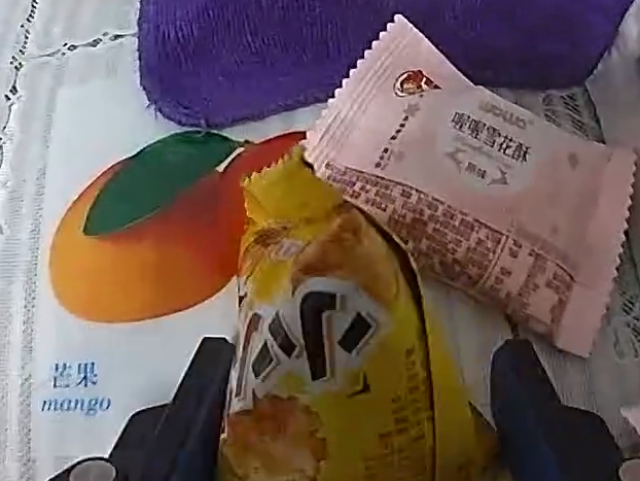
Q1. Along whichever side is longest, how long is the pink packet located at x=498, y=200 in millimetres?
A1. ~77 millimeters

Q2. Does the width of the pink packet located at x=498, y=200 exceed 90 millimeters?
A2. No

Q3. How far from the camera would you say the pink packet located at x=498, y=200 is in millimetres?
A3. ~135 millimeters

